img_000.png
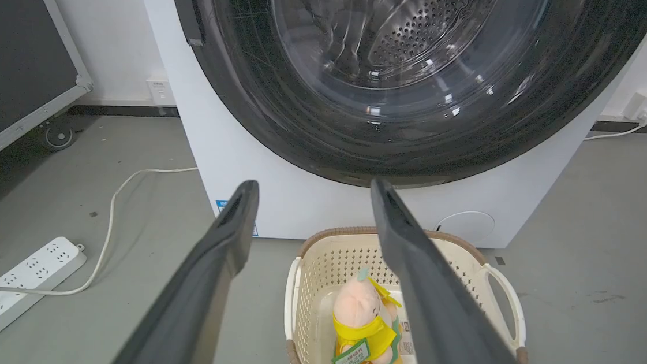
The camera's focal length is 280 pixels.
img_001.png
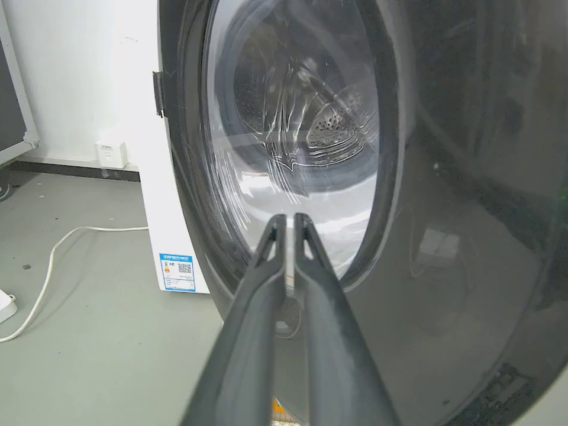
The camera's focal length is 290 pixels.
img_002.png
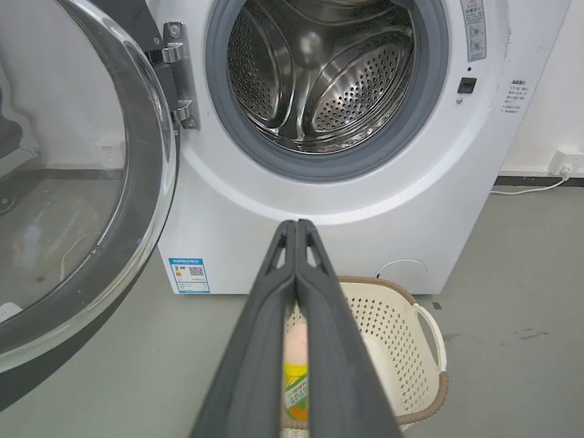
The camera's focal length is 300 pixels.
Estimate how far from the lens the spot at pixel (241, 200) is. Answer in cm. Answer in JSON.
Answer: {"value_cm": 52.0}
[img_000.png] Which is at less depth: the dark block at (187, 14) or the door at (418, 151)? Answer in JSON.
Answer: {"value": "dark block"}
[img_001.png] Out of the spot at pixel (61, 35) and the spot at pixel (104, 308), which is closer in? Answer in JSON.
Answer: {"value": "spot at pixel (104, 308)"}
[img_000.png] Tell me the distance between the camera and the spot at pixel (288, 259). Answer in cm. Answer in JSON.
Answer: {"value_cm": 59.8}
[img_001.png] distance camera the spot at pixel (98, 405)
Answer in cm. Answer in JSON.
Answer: {"value_cm": 49.5}
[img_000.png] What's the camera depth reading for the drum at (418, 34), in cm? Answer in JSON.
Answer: {"value_cm": 35.8}
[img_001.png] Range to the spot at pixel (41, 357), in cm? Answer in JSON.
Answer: {"value_cm": 55.7}
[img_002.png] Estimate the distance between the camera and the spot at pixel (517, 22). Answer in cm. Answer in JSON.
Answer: {"value_cm": 34.4}
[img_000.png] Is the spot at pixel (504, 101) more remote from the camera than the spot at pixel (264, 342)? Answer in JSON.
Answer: {"value": false}
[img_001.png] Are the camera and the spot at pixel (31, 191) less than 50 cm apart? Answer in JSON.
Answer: {"value": false}
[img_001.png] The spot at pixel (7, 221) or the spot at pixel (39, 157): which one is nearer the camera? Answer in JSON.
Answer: {"value": "spot at pixel (7, 221)"}
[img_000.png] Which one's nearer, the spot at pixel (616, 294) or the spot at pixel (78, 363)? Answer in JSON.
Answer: {"value": "spot at pixel (78, 363)"}
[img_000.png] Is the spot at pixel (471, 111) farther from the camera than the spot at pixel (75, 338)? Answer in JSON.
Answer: {"value": false}
